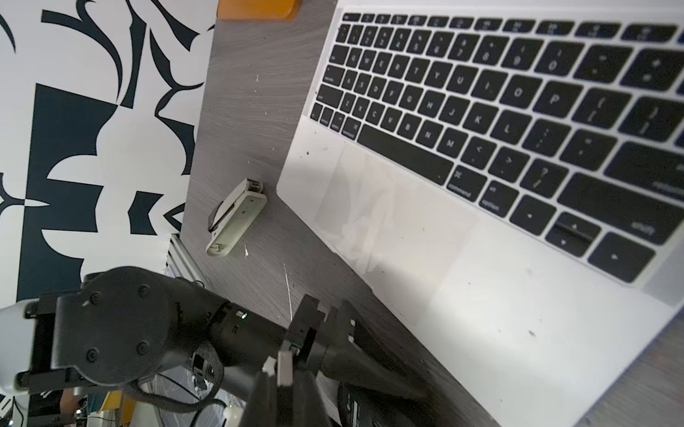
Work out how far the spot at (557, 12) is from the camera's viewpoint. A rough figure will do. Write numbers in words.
One hundred ninety-five millimetres

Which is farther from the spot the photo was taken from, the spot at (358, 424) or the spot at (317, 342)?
The spot at (358, 424)

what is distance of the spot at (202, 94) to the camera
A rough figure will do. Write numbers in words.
Six hundred eighty-four millimetres

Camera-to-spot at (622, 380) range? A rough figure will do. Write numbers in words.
One hundred sixty-five millimetres

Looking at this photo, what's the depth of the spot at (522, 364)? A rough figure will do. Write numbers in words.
One hundred eighty-eight millimetres

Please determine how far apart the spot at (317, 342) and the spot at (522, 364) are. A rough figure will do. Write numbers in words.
One hundred thirteen millimetres

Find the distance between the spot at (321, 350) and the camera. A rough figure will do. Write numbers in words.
One hundred ninety-seven millimetres

